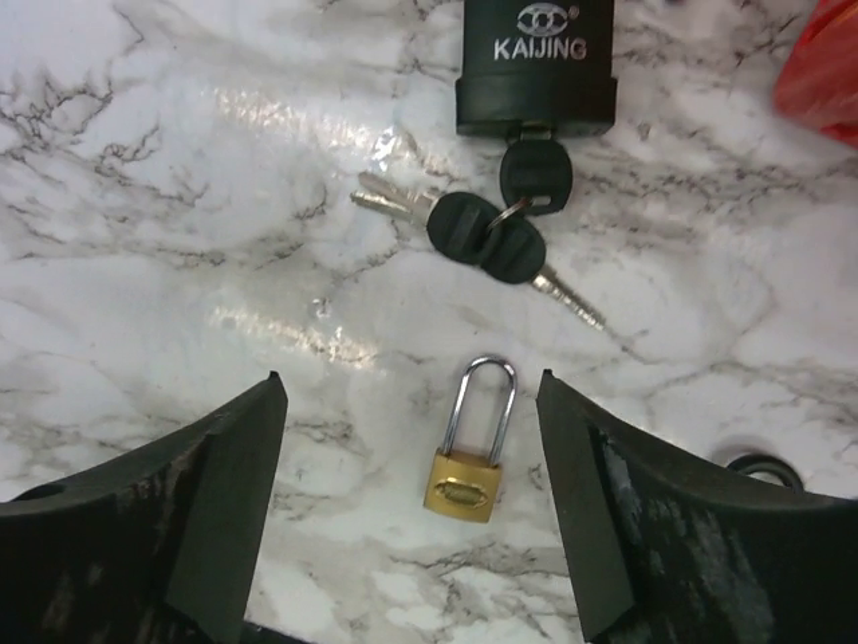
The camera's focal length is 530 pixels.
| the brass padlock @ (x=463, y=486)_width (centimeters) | 2.5 |
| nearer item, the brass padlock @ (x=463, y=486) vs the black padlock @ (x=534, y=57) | black padlock |
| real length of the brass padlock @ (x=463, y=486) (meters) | 0.071 |
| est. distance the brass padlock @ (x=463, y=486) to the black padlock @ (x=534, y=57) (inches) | 6.6 |
